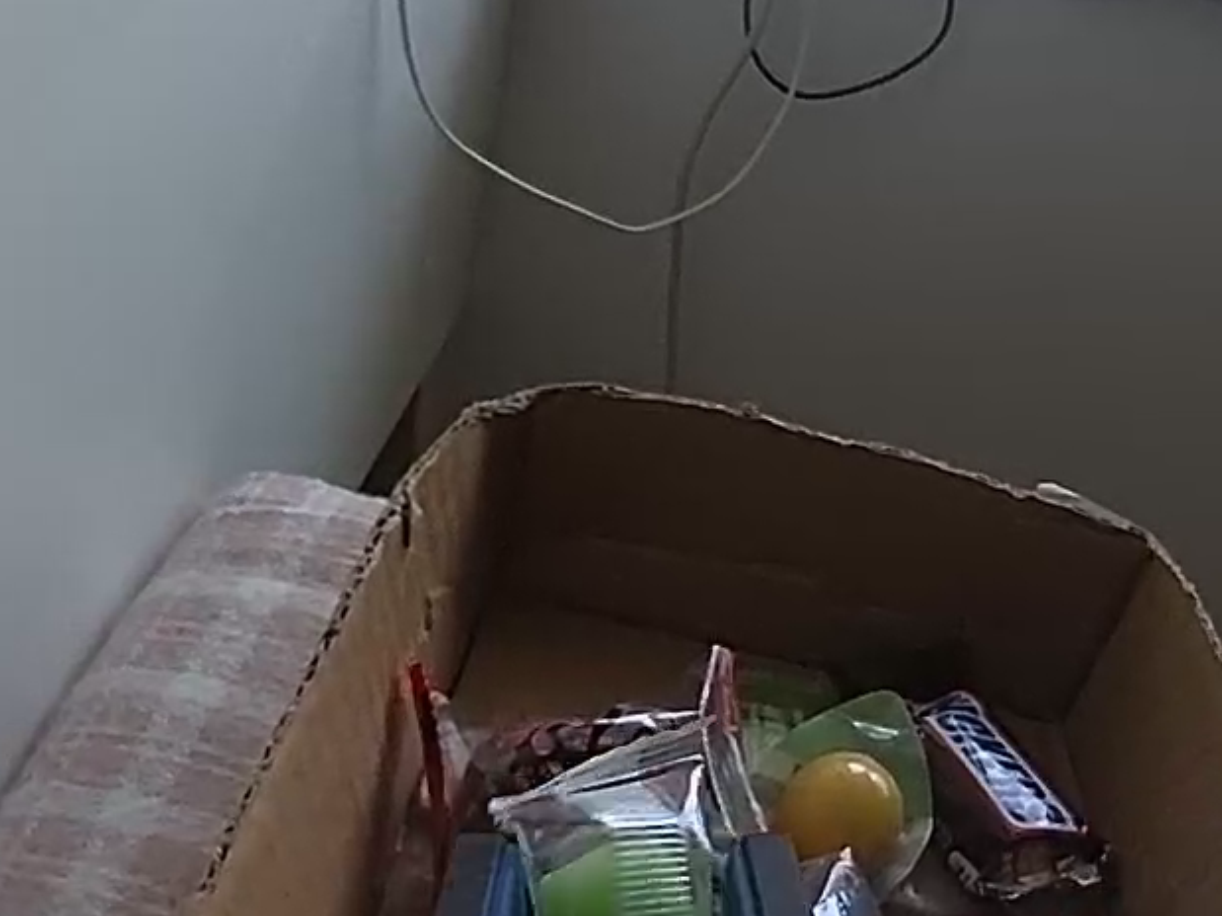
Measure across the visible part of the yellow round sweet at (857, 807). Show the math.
True size ≈ 2.7 cm
Edge pixels: (777, 800), (905, 812)
Size in pixels = √((905 - 777)² + (812 - 800)²) = 129 px
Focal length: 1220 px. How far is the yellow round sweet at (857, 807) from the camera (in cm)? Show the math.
Distance = focal length · true size / size in pixels = 1220 · 2.7 / 129 = 25.5 cm
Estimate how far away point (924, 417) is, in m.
0.72
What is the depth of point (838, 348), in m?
0.70
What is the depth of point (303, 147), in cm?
35.6
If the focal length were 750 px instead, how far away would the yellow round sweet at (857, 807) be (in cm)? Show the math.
Distance = focal length · true size / size in pixels = 750 · 2.7 / 129 = 15.7 cm
